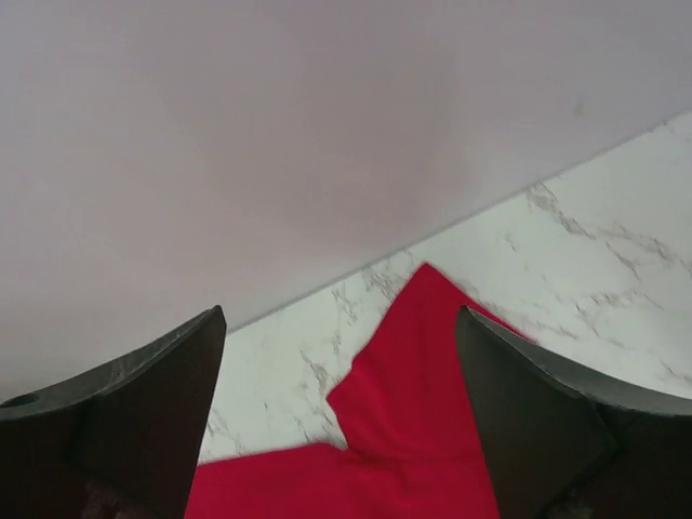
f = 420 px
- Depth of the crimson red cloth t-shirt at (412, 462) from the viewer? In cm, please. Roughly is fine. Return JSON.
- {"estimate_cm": 35}
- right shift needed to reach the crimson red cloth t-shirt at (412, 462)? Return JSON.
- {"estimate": true}
